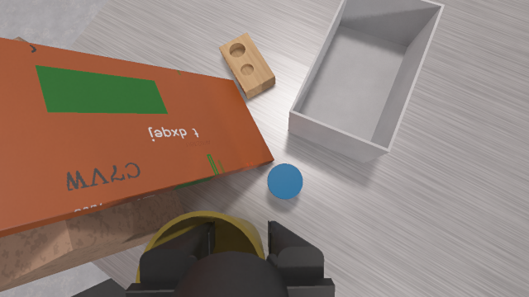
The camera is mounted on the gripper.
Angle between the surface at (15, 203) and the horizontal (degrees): 52°
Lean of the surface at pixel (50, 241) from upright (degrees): 90°
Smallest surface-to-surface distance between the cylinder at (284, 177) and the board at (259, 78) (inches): 3.4 in
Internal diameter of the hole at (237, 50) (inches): 0.7 in
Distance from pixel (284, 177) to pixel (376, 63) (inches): 6.5 in
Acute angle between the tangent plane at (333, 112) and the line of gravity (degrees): 90°
